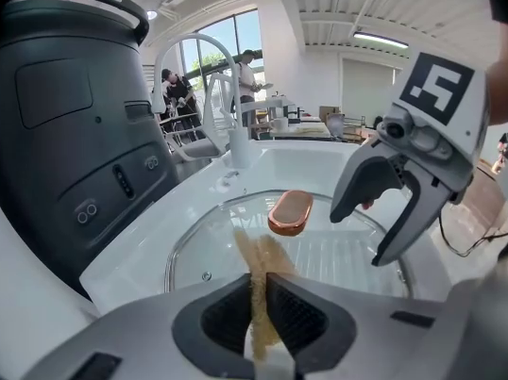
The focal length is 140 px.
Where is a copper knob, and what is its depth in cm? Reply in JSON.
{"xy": [291, 211], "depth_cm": 13.3}
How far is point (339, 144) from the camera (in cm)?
54.6
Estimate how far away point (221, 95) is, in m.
0.849
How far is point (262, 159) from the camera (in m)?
0.495
